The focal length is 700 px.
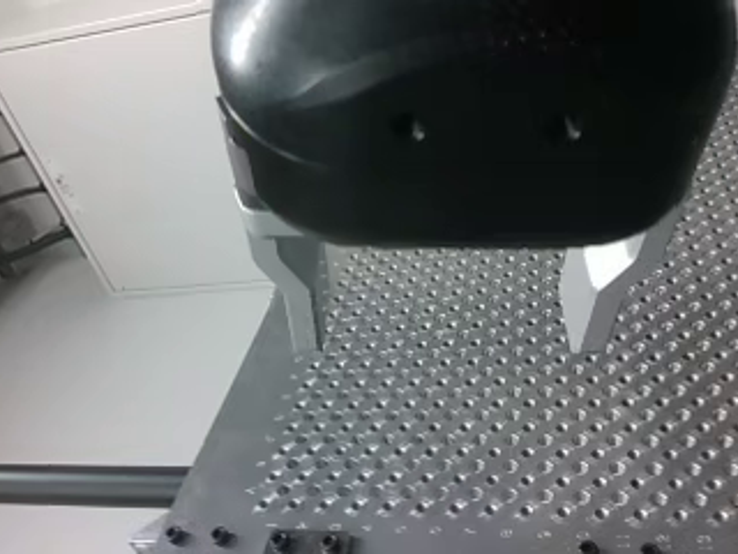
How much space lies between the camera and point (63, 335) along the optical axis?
1.890 metres

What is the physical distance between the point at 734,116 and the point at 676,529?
0.474 metres

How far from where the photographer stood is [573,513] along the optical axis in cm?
37.7

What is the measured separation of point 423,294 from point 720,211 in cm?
25.1

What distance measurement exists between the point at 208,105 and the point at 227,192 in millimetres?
222

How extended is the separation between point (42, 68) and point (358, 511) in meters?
1.516

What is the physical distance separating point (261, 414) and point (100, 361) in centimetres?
139.5

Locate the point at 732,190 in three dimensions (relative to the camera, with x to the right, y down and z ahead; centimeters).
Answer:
(30.4, -7.3, 58.0)

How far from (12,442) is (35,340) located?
0.380 metres

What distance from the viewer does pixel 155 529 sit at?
18.09 inches

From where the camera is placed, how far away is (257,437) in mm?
478

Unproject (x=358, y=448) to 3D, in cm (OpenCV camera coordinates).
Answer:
(-0.7, 11.1, 45.0)

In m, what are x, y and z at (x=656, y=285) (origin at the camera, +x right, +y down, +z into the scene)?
(0.211, 0.006, 0.509)

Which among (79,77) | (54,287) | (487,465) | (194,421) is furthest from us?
(54,287)

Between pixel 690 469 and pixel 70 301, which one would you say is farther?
pixel 70 301

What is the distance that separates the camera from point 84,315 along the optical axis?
1944 mm

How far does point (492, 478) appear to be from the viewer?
40.9 cm

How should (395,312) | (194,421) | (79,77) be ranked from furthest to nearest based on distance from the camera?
(79,77) → (194,421) → (395,312)

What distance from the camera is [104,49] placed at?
154.9cm

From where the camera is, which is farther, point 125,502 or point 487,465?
point 125,502

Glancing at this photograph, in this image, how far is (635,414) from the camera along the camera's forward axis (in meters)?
0.419

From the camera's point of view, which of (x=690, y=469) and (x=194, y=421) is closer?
(x=690, y=469)

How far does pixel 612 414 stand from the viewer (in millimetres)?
426
